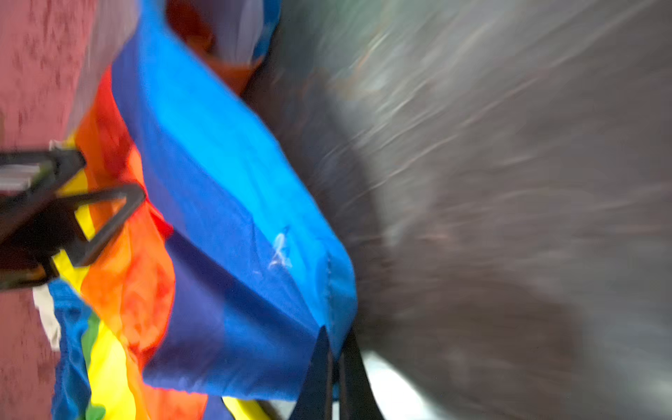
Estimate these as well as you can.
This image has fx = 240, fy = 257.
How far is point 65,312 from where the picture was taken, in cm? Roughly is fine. 28 centimetres, roughly.
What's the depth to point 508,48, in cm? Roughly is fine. That's 7 centimetres.
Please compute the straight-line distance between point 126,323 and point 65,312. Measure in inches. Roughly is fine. I get 7 inches.
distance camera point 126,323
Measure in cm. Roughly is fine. About 18 centimetres from the camera.
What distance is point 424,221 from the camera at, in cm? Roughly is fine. Roughly 8 centimetres from the viewpoint.
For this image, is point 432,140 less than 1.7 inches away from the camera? nope
